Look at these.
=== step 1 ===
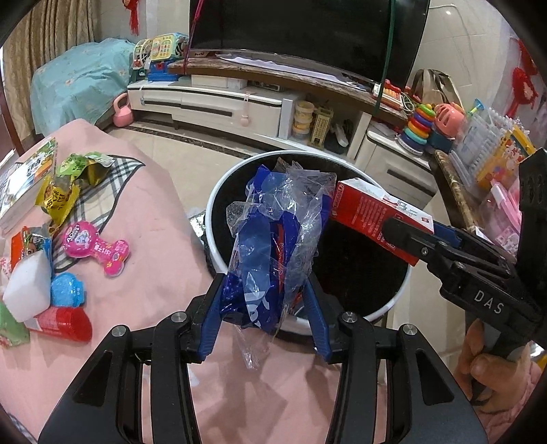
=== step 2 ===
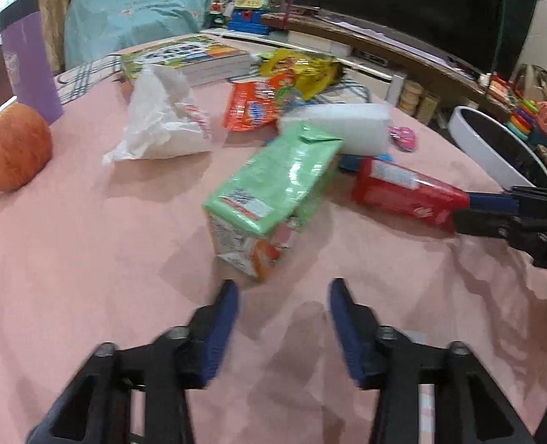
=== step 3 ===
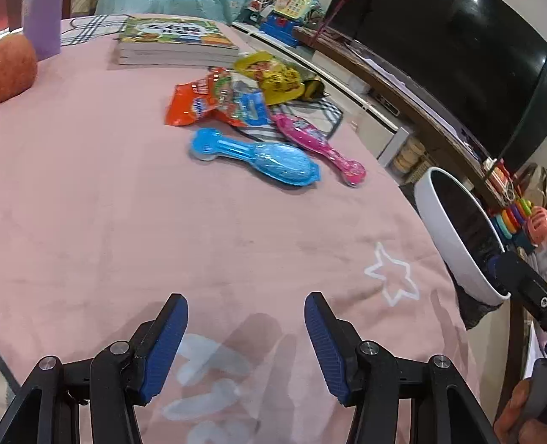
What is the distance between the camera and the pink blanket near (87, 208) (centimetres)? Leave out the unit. 12.2
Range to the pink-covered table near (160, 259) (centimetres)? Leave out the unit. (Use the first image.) 16.0
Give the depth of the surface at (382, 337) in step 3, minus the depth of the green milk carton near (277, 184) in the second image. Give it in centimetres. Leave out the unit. 3.4
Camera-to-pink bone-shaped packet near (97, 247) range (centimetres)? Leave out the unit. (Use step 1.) 15.0
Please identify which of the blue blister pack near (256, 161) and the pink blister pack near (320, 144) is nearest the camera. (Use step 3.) blue blister pack
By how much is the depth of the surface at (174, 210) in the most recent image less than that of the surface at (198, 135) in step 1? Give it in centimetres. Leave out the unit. 93.1
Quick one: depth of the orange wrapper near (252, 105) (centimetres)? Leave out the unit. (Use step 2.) 19.0
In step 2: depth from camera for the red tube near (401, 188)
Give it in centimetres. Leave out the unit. 14.3
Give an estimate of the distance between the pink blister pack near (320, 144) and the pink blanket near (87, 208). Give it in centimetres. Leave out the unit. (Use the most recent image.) 19.1
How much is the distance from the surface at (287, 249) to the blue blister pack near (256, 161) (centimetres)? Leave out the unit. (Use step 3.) 6.8
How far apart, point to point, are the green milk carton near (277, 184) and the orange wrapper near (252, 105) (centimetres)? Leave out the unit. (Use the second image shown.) 11.1
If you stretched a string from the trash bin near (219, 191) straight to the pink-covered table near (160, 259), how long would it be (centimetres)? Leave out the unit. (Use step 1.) 7.8
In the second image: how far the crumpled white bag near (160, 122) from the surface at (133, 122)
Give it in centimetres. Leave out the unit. 2.9
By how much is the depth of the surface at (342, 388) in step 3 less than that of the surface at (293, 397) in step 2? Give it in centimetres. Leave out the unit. 2.8
